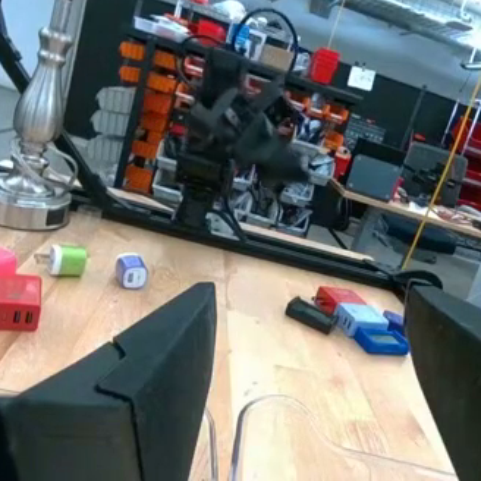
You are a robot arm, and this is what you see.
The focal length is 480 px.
Question: Under 80 centimetres from my fingertips to the red block at (15, 291)?
Options: No | Yes
Answer: Yes

